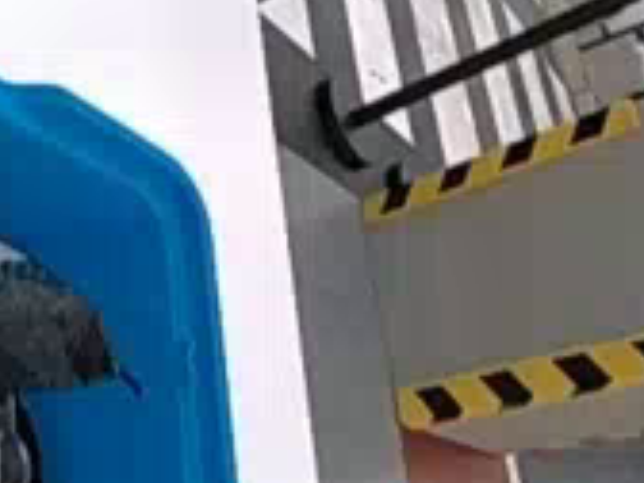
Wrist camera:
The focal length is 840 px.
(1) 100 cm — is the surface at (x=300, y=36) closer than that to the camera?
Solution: nope
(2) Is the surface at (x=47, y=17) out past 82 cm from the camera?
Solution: nope
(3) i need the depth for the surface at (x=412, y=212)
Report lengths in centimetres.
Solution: It's 257.0 cm away.
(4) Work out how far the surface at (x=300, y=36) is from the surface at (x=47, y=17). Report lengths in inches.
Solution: About 94.8 in apart.
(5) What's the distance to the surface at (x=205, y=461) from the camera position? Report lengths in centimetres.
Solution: Looks like 25.4 cm.
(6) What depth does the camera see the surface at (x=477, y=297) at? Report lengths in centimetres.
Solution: Somewhere near 237.5 cm.
